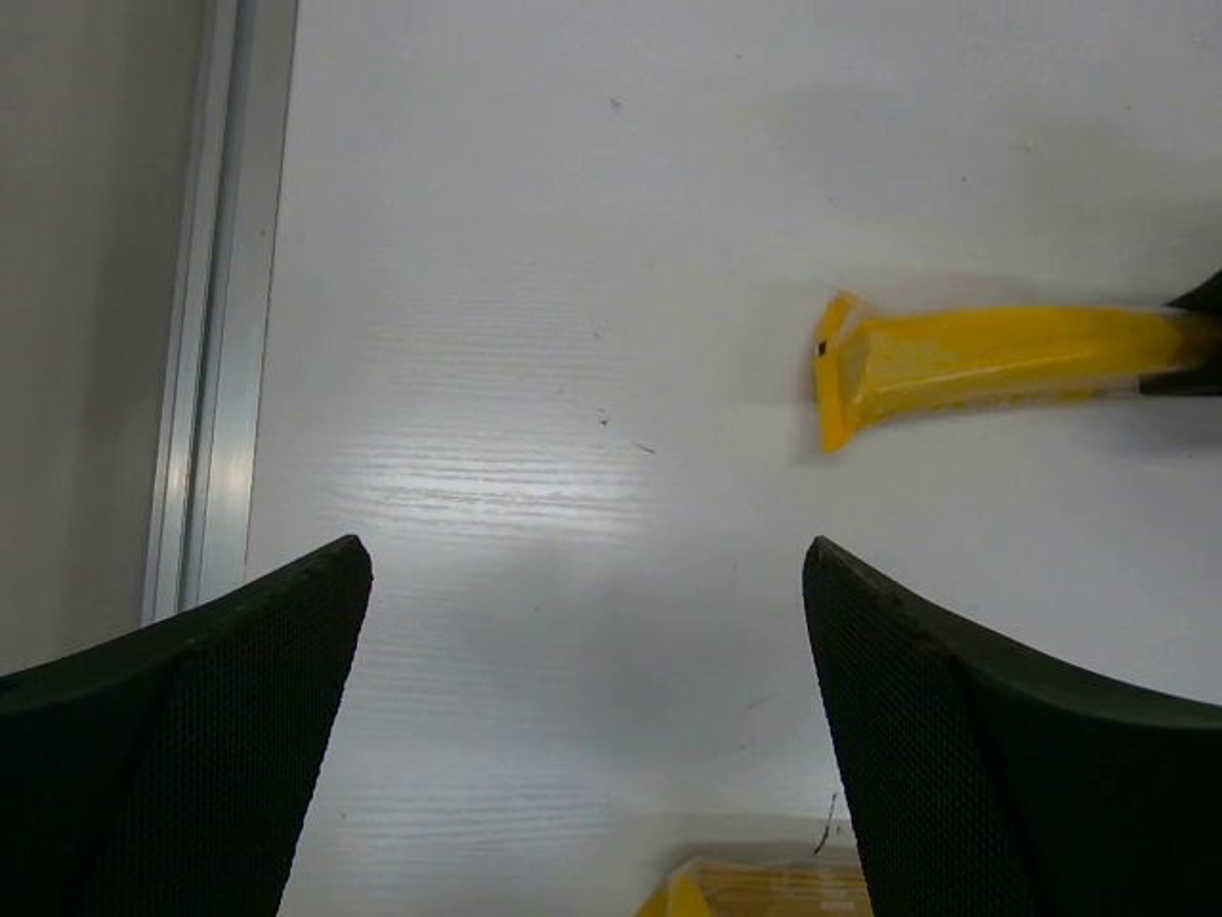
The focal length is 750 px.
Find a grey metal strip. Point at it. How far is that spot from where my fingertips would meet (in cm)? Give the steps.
Where the fingertips would meet: at (580, 549), depth ≈ 14.9 cm
Grey metal strip: at (218, 333), depth ≈ 33.5 cm
Forward = object depth - fingertip depth = 33.5 - 14.9 = 18.6 cm
Right of the fingertips ≈ -17.1 cm
Down from the fingertips ≈ -7.6 cm
Total distance = √(forward² + right² + down²) = √(18.6² + (-17.1)² + (-7.6)²) = 26.4 cm
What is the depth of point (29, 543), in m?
0.320
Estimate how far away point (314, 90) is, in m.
0.345
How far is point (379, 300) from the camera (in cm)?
33.9
